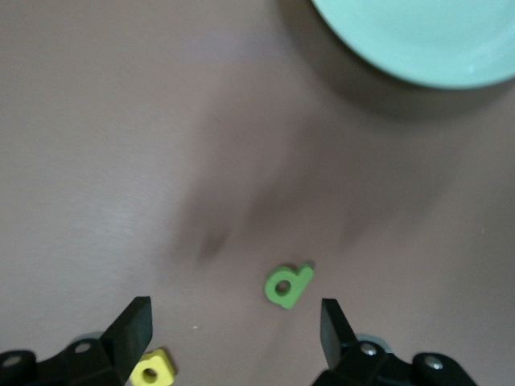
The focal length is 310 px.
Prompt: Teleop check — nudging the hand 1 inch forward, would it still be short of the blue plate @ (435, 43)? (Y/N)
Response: Y

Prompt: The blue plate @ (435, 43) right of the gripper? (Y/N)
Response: Y

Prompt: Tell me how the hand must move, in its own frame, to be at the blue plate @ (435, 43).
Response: right 11.9 cm, up 14.8 cm and forward 4.1 cm

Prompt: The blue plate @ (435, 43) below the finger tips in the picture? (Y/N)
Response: N

